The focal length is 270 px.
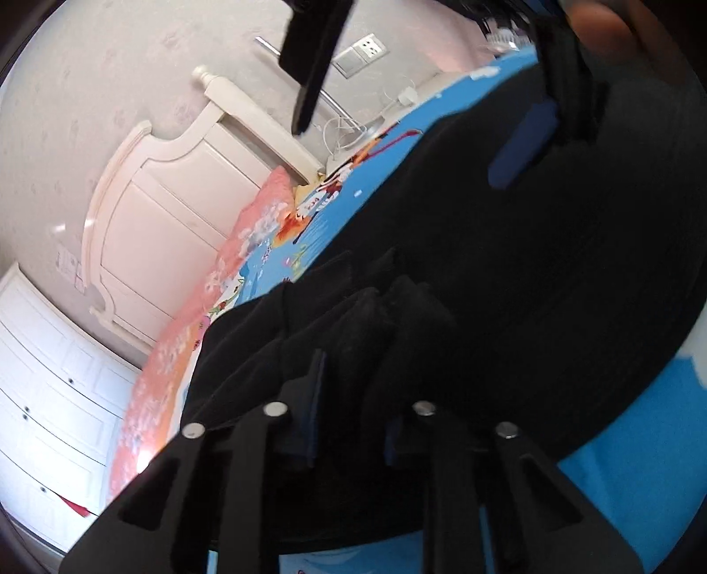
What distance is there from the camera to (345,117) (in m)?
0.667

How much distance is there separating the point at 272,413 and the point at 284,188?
0.706 metres

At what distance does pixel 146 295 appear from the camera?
104.8 cm

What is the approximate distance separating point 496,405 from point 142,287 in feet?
4.587

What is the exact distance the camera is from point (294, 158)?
747 millimetres

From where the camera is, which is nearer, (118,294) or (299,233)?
(299,233)

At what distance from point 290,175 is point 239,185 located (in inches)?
6.87

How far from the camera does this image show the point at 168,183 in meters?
0.740

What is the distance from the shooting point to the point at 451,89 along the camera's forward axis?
363mm

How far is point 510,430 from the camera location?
0.065m

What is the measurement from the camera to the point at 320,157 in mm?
800

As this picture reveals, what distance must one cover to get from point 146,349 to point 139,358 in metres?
0.299

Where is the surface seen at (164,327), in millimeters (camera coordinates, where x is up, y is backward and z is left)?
(-191, -1188, 993)

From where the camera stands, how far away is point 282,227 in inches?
20.16

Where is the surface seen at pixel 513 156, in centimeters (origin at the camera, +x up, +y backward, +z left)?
(6.4, -10.1, -7.5)

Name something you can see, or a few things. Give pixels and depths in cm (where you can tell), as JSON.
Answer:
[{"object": "black pants", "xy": [508, 265], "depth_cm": 12.4}, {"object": "blue bedsheet", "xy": [619, 477]}]

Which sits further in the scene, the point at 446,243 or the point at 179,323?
the point at 179,323

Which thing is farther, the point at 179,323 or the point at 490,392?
the point at 179,323
